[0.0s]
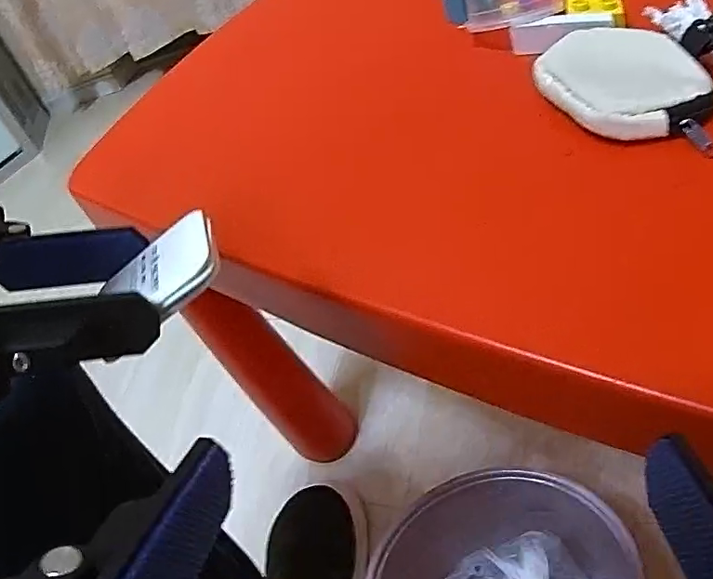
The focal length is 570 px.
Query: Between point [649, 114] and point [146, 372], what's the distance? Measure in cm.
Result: Looks like 88.4 centimetres.
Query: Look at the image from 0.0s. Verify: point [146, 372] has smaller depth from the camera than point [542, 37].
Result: no
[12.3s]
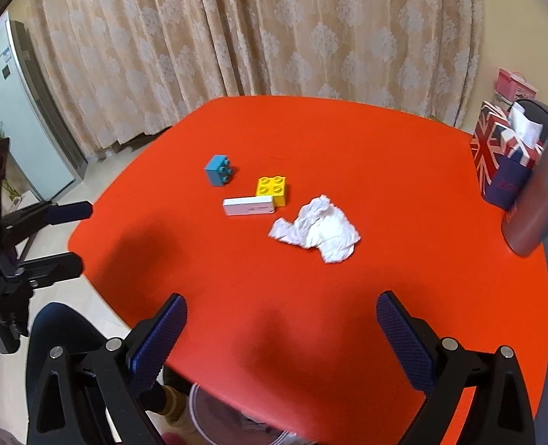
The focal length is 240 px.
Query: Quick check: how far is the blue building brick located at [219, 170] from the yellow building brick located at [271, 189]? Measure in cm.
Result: I'd say 8.1 centimetres.
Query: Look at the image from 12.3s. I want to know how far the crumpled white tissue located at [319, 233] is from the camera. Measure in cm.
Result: It's 21.6 centimetres away.
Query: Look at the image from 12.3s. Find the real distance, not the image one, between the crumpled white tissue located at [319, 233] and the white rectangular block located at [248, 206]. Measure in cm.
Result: roughly 9.0 centimetres
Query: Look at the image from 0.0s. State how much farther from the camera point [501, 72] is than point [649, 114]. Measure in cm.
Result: Depth difference is 7.4 centimetres.
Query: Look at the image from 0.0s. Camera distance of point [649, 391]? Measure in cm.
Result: Maybe 15.5 centimetres.
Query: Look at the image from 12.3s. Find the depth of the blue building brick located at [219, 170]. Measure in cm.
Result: Estimated at 29.7 centimetres.
